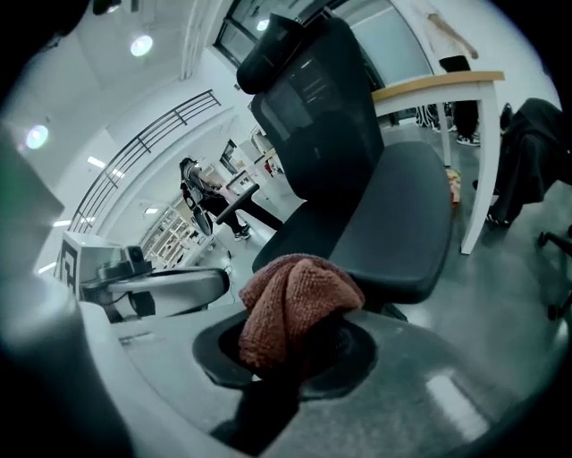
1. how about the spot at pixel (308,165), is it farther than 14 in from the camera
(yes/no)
yes
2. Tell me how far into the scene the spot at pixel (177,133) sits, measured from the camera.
2462 mm
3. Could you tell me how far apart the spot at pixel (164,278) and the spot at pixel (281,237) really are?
524 mm
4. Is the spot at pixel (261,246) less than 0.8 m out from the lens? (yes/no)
no
